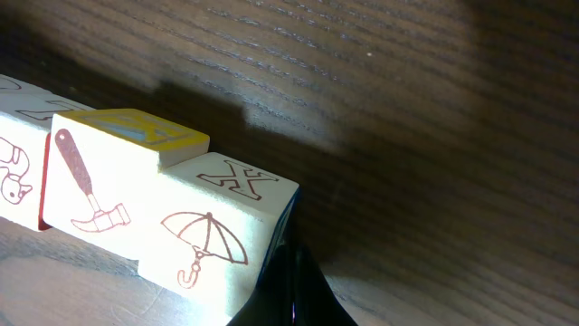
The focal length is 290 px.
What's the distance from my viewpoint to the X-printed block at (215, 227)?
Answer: 6.9 centimeters.
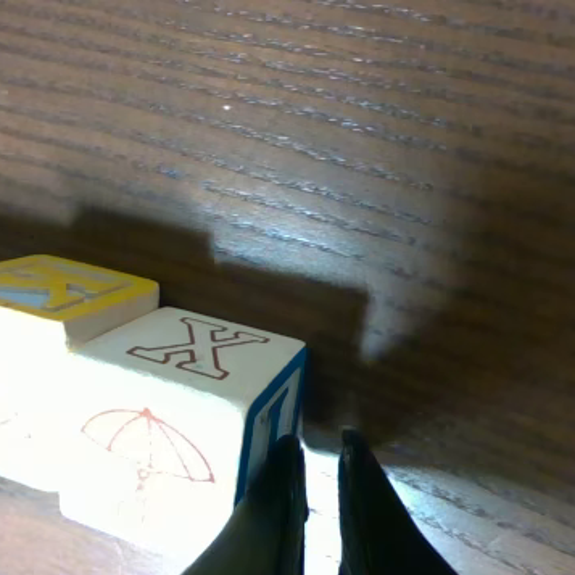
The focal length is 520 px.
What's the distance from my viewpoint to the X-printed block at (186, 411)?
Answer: 7.5 centimeters.
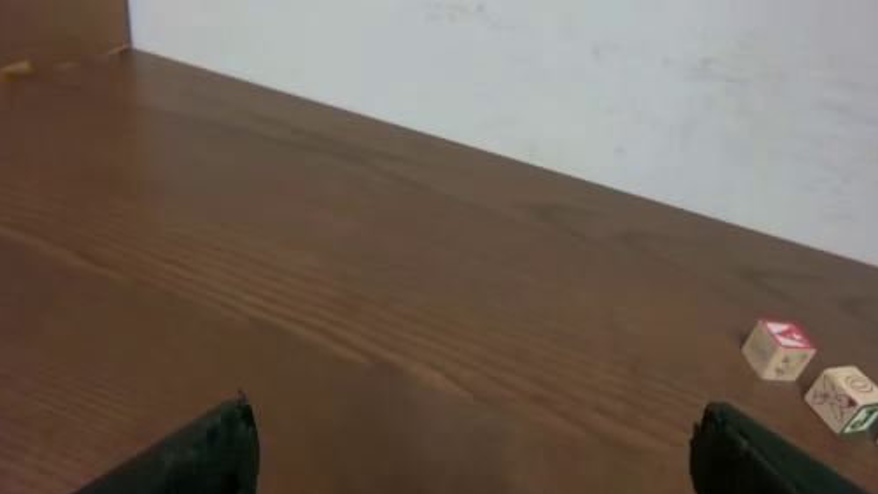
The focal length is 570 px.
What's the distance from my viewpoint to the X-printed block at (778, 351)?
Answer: 38.2 centimeters.
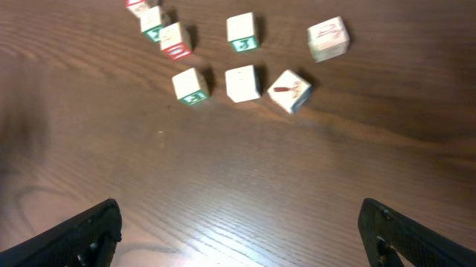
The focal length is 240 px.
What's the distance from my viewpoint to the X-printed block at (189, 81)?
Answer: 27.9 centimeters.
